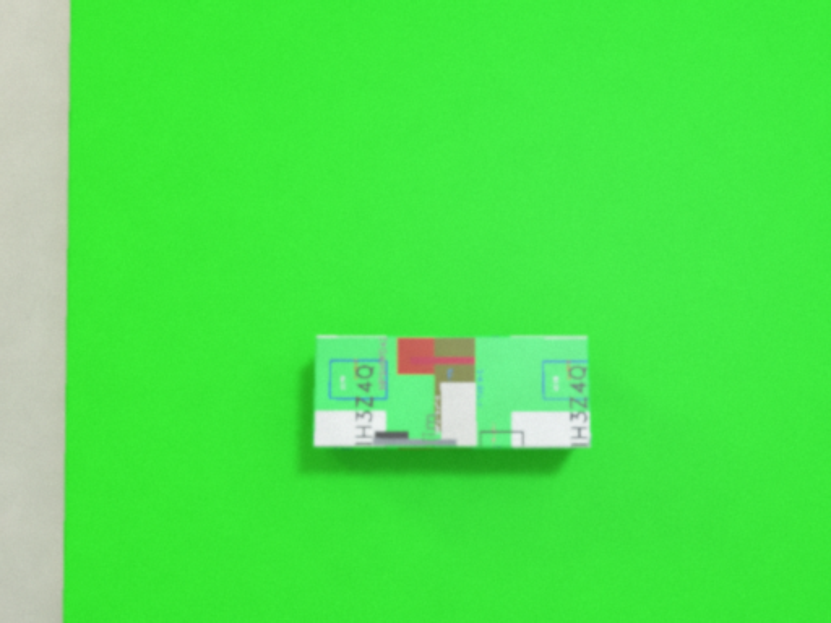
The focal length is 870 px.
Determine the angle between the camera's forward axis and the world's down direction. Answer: approx. 10°
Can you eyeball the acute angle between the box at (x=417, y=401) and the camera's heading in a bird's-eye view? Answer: approx. 89°
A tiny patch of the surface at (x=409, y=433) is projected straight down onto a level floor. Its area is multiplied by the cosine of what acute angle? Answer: approx. 0°
